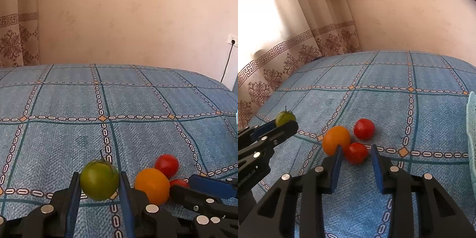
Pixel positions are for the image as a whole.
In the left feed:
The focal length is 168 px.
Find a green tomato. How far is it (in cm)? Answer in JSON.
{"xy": [99, 184], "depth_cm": 10.6}
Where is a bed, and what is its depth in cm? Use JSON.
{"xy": [36, 145], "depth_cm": 20.9}
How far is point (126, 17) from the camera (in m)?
0.872
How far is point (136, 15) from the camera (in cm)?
85.9
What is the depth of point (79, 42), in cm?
97.2
